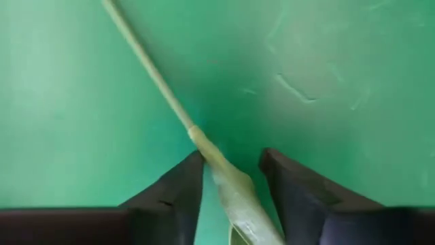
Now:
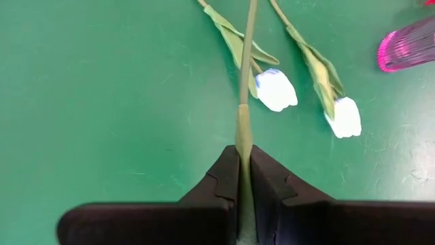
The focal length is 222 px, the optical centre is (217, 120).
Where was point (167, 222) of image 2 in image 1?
on the gripper
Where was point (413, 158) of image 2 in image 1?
out of view
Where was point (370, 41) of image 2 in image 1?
out of view
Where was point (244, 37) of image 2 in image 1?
out of view
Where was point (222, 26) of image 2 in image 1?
out of view
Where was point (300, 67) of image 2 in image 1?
out of view
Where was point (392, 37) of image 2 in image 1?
out of view
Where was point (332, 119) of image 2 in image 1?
out of view
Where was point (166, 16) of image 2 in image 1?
out of view
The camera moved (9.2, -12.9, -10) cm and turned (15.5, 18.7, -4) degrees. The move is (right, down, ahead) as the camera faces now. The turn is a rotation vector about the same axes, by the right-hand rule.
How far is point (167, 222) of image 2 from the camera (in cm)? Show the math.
In image 1: it moves with the camera, so can't triangulate
Depth by eye ≈ 3.4 cm
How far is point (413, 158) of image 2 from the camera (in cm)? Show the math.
In image 1: out of view, so can't triangulate
Depth by eye ≈ 31.7 cm
